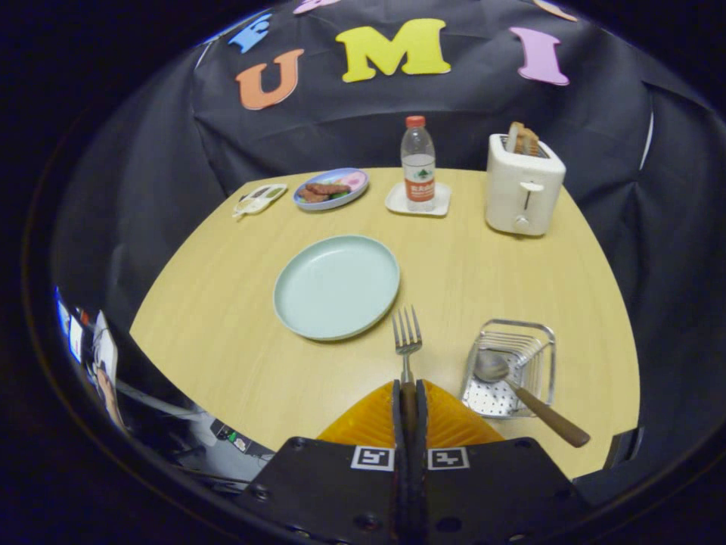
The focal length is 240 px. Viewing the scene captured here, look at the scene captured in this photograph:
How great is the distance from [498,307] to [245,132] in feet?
3.828

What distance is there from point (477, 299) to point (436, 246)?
138 millimetres

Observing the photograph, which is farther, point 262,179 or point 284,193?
point 262,179

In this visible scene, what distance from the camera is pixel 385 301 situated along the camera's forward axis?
1.112 ft

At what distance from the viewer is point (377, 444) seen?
2.75 inches

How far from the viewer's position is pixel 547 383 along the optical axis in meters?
0.200

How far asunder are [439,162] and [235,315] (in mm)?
754

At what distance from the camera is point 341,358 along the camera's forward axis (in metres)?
0.302

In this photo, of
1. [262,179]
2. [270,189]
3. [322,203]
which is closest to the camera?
[322,203]

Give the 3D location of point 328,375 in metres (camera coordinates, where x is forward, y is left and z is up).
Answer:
(0.288, 0.050, -0.149)

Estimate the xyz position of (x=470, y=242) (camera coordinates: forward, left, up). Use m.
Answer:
(0.396, -0.187, 0.062)

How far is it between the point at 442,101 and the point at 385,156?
0.989 feet

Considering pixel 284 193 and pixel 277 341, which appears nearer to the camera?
pixel 277 341

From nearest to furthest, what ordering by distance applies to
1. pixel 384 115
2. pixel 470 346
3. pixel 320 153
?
pixel 470 346, pixel 384 115, pixel 320 153

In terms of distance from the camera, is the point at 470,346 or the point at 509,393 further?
the point at 470,346

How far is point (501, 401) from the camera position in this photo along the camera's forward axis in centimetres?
20.4

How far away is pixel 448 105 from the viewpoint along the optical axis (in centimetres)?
53.2

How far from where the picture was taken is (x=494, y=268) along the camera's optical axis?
0.346 meters

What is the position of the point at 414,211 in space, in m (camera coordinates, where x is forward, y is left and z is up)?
(0.483, -0.101, 0.145)

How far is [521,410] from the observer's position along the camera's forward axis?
174 mm

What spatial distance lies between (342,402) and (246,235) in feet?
1.703

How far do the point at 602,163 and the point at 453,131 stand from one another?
1.701 ft

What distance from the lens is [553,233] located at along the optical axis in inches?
14.19
